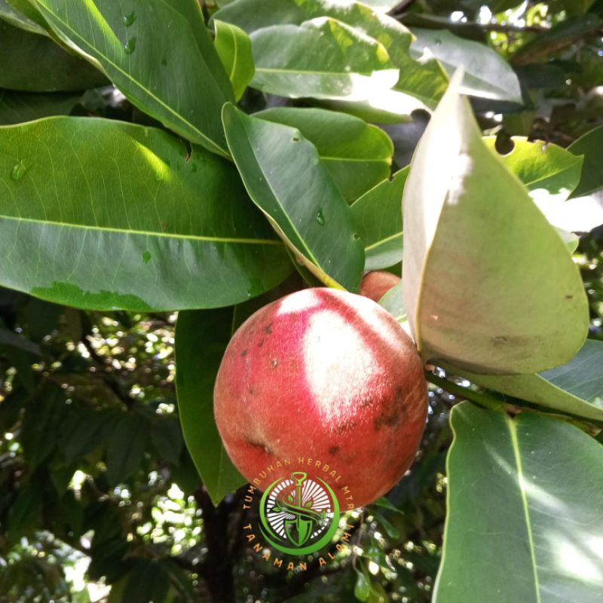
### Along the viewing direction, how far away is the green leaf located at column 484, row 257? Measure in cm. Roughly is fine. Leave out the unit.
31

### Tell me the distance between the camera and the red fruit located at column 322, row 391. Measure in cm. Roughly is fine. Leave out the unit.
36

### How far off is point column 387, row 404 from whoever took this picture? Measure in cm. Roughly is fine. Leave out the unit.
37

### How far is point column 163, row 153 from me, looking through this camera? Measure in cm. Roughly is fine. Leave out the unit.
41

### How far into the scene is point column 460, row 453, counting from the camera? Measure in cm. Roughly is fine. Leave out the unit.
36

### Any idea how far the green leaf located at column 484, row 257 is from point column 163, row 153? Measure in cm. Roughly is fine. Leave out the unit.
16

### Quick one: depth of point column 12, row 141? Measure in cm. Roughly is fine. Leave out the unit.
37

